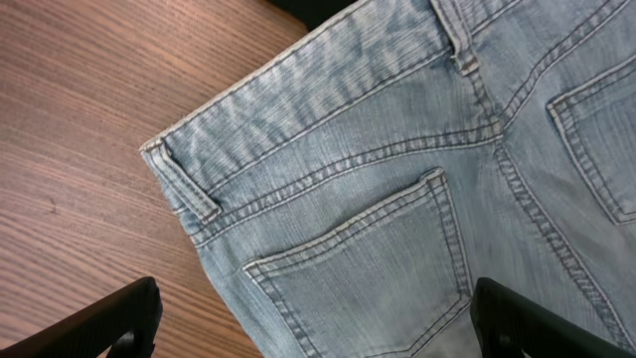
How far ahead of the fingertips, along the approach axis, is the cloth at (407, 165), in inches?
Estimated 4.2 in.
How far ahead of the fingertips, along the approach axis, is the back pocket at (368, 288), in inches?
Estimated 3.6 in.
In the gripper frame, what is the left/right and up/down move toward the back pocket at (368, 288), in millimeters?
You'd move 34 mm to the right and 89 mm down.
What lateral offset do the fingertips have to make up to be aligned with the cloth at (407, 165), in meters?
Looks like 0.054 m to the right.
